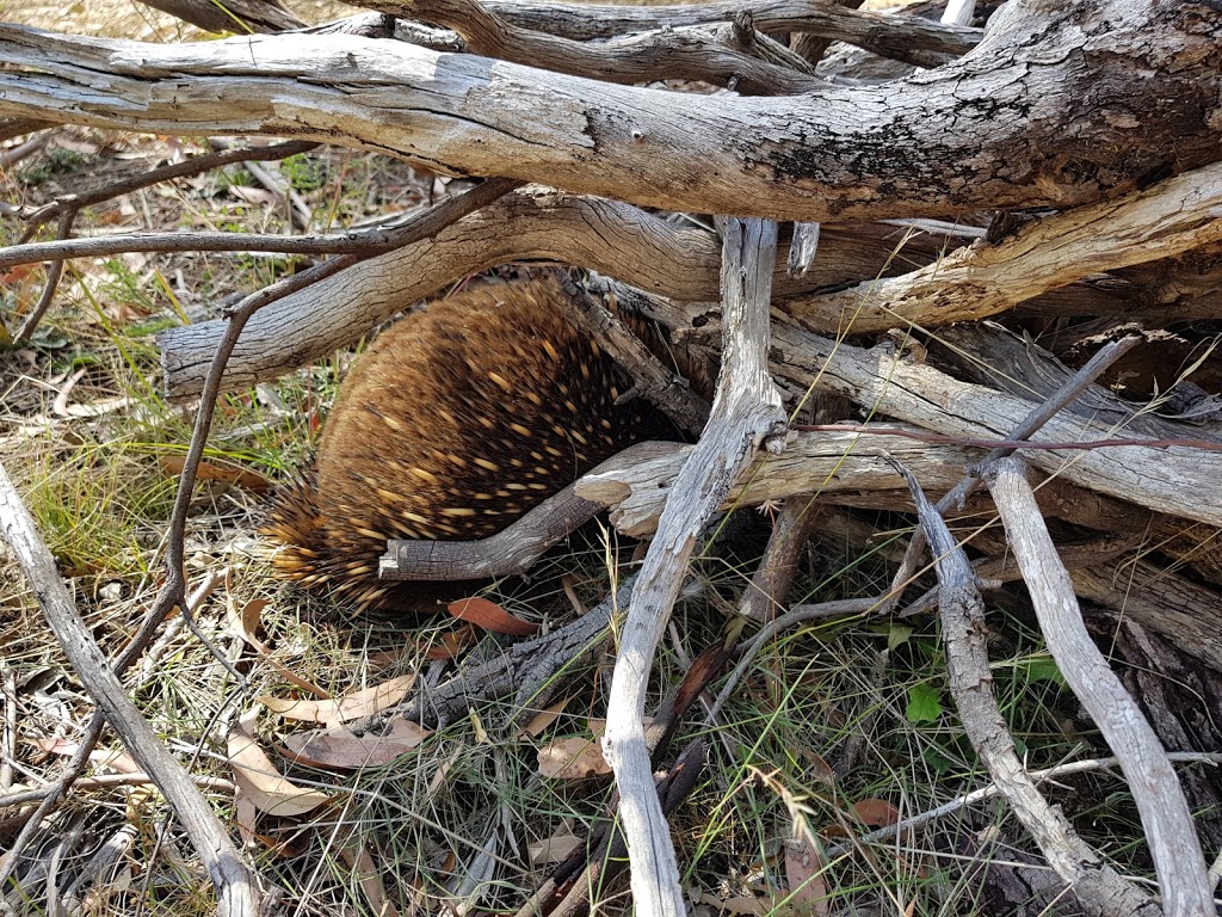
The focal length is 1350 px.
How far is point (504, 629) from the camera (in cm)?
119.9
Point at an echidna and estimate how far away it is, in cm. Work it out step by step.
Location: (452, 437)
Edge pixels: (272, 561), (588, 338)
Span in the image = sqrt((588 - 272)**2 + (561 - 338)**2) = 387 px
Physical span ~ 35.9 cm
Depth = focal length * physical span / span in the image = 1350 * 35.9 / 387 = 125.2 cm
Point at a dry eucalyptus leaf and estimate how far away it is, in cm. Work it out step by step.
Location: (355, 746)
Edge pixels: (287, 752), (431, 733)
Span in the image = sqrt((431 - 287)**2 + (752 - 733)**2) = 145 px
Physical span ~ 12.3 cm
Depth = focal length * physical span / span in the image = 1350 * 12.3 / 145 = 114.5 cm
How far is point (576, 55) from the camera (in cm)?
112.7
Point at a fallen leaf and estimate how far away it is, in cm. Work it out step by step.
Location: (343, 703)
Edge pixels: (269, 709), (409, 689)
Span in the image = sqrt((409 - 269)**2 + (709 - 689)**2) = 141 px
Physical span ~ 12.4 cm
Depth = focal length * physical span / span in the image = 1350 * 12.4 / 141 = 118.7 cm
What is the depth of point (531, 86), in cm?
94.0
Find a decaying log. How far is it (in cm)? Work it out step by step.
Location: (506, 244)
Edge pixels: (158, 342), (946, 232)
Span in the image = sqrt((946 - 158)**2 + (342 - 232)**2) = 796 px
Physical span ~ 65.5 cm
Depth = focal length * physical span / span in the image = 1350 * 65.5 / 796 = 111.1 cm
